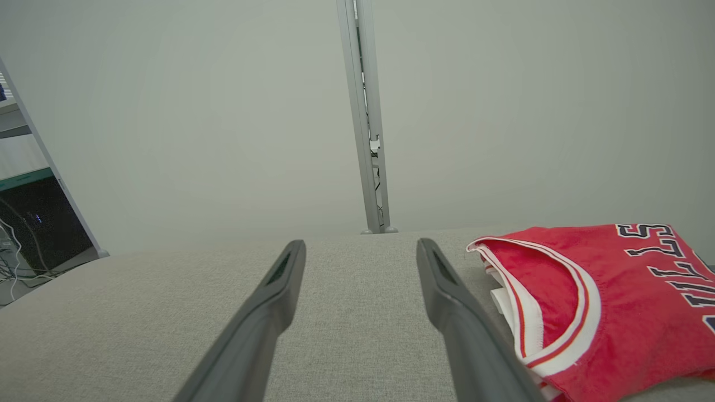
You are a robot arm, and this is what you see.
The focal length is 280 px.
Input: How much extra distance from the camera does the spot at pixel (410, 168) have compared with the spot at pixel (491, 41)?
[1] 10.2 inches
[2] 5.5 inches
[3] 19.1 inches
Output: [2]
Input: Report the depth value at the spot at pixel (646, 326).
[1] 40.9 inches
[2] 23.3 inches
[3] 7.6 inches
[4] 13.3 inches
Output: [3]
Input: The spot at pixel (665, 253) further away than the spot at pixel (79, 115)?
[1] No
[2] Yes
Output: [1]
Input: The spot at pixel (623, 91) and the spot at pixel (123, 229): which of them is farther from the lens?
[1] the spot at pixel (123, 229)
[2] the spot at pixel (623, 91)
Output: [1]
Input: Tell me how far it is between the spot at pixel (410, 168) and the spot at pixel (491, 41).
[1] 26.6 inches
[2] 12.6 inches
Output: [2]
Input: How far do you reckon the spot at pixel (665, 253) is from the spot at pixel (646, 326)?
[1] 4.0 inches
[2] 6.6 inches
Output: [1]
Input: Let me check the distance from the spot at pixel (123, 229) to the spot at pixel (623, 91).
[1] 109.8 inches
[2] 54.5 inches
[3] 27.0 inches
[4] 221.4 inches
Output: [2]
